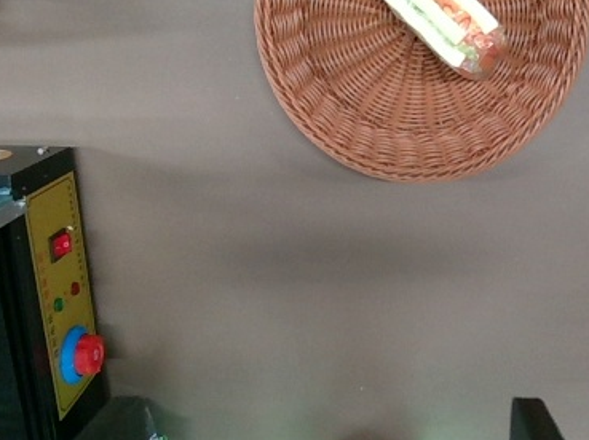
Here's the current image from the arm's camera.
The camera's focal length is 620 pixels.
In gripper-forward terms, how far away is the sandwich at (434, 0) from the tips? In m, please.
Approximately 0.359 metres
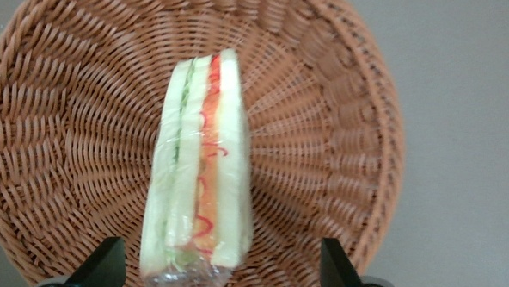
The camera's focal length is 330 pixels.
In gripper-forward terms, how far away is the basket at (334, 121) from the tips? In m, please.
Approximately 0.105 metres
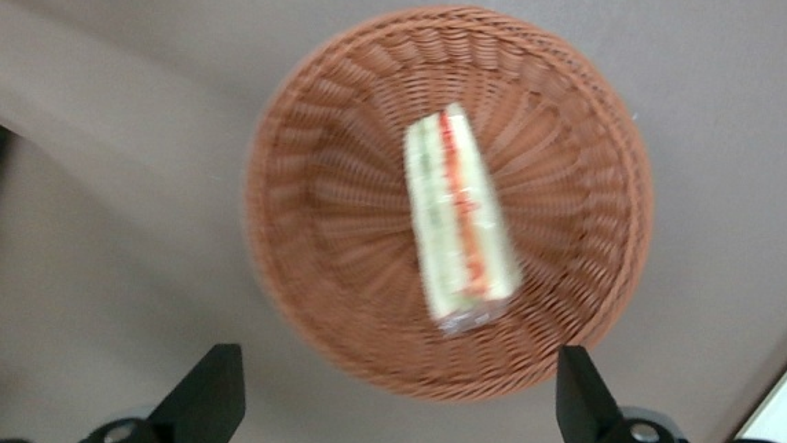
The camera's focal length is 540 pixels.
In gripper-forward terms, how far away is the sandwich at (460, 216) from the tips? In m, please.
Approximately 0.175 metres
